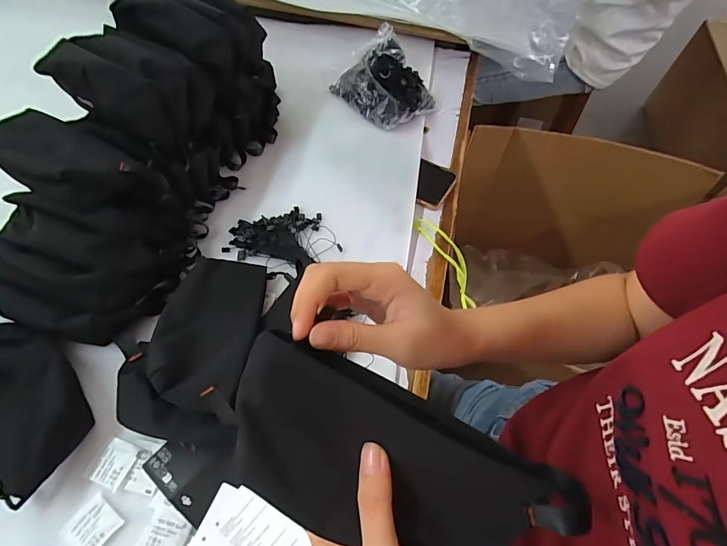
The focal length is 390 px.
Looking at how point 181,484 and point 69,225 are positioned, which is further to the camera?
point 69,225

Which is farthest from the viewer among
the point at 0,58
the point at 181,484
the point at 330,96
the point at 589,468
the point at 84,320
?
the point at 0,58

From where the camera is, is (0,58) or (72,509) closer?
(72,509)

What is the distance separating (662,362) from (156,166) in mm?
523

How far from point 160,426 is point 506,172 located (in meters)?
0.945

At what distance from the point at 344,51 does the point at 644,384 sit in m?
0.674

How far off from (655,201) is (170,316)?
45.09 inches

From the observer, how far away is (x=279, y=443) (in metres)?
0.212

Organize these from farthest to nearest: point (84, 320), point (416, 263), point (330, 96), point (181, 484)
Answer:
point (330, 96) > point (416, 263) > point (84, 320) > point (181, 484)

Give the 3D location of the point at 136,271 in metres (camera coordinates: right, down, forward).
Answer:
(-0.253, -0.002, 0.440)

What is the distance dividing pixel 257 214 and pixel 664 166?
97.3 cm

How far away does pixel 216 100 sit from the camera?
1.727 ft

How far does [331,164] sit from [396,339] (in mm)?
409

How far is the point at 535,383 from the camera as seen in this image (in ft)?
1.471

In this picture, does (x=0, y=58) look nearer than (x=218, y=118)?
No

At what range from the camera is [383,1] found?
711 millimetres

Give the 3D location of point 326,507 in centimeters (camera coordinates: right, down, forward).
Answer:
(-2.0, 12.9, 21.6)

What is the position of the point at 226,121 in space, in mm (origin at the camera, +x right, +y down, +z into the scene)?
(-191, -211, 551)

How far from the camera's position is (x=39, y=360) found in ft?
1.312

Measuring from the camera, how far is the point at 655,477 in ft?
0.701

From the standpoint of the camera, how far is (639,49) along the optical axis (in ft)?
3.049

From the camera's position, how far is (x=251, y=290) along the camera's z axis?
1.523 feet

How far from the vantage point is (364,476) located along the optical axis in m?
0.219
